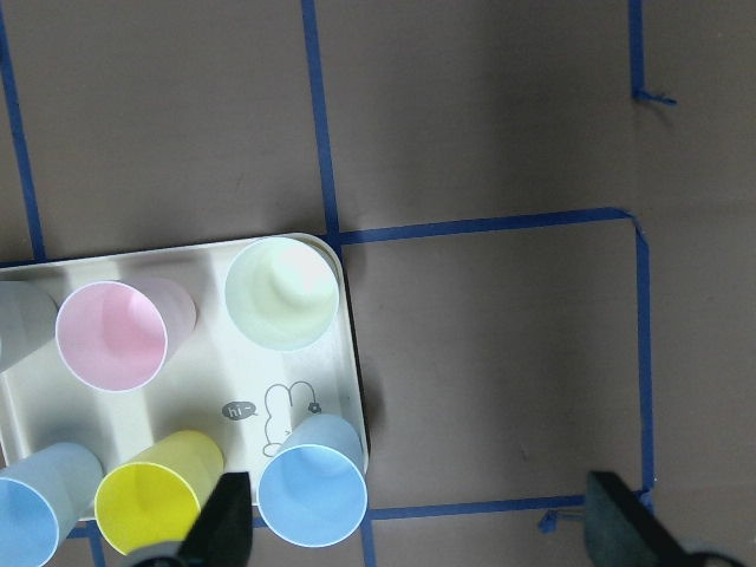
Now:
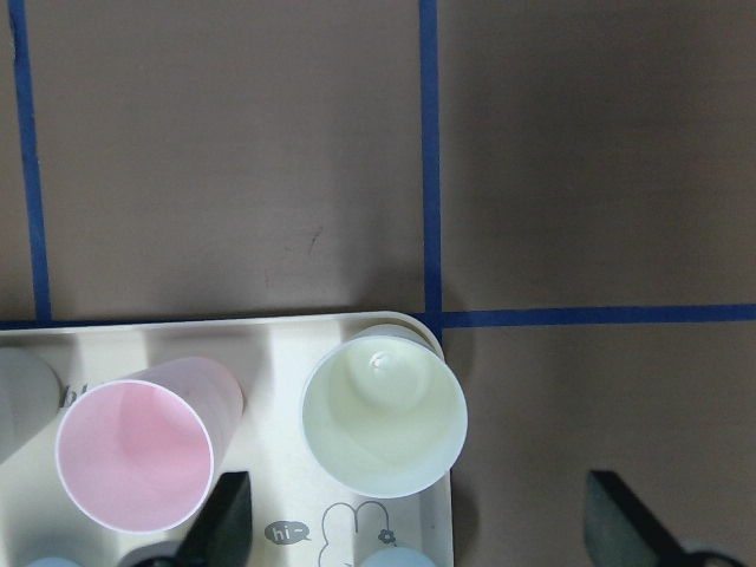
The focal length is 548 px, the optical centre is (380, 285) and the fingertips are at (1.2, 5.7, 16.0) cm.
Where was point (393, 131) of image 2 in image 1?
[290, 96]
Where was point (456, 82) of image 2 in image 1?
[333, 55]
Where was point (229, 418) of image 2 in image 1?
[181, 316]
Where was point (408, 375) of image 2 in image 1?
[311, 273]
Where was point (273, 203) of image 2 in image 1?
[205, 157]
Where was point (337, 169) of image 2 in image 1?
[250, 128]
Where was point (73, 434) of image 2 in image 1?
[69, 324]
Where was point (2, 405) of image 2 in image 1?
[17, 319]
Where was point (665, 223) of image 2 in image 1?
[499, 154]
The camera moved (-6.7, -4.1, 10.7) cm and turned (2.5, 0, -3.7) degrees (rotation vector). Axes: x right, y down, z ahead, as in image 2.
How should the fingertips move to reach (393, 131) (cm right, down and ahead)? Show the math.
Same point in image 1: (290, 96)
Lens distortion: small
Without the rotation = (290, 96) rotated by (-2.5, 0, 3.7) degrees = (303, 117)
Parallax in x = 303 − 393 = -90 px
Pixels from centre = 303 − 380 = -77 px
Depth = (focal length × move right − pixels from centre × move ahead) / parallax = (548 × (-6.7) − (-77) × 10.7) / (-90) = (-3671.6 − (-823.9)) / (-90) = -2847.7 / (-90) = 31.6 cm
Right of the camera = (x − centre x) × depth / focal length = (393 − 380) × 31.6 / 548 = 0.7 cm
Down from the camera = (y − centre y) × depth / focal length = (131 − 285) × 31.6 / 548 = -8.9 cm
From the fingertips = (right, down, depth) − fingertips = (0.7, -8.9, 31.6) − (1.2, 5.7, 16.0) = (-0.5, -14.6, 15.6) cm
Between the fingers? no
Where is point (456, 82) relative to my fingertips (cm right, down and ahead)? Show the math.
Same point in image 1: (333, 55)
Lens distortion: small
Without the rotation = (333, 55) rotated by (-2.5, 0, 3.7) degrees = (348, 80)
Parallax in x = 348 − 456 = -108 px
Pixels from centre = 348 − 380 = -32 px
Depth = (focal length × move right − pixels from centre × move ahead) / parallax = (548 × (-6.7) − (-32) × 10.7) / (-108) = (-3671.6 − (-342.4)) / (-108) = -3329.2 / (-108) = 30.8 cm
Right of the camera = (x − centre x) × depth / focal length = (456 − 380) × 30.8 / 548 = 4.3 cm
Down from the camera = (y − centre y) × depth / focal length = (82 − 285) × 30.8 / 548 = -11.4 cm
From the fingertips = (right, down, depth) − fingertips = (4.3, -11.4, 30.8) − (1.2, 5.7, 16.0) = (3.1, -17.1, 14.8) cm
Between the fingers? no
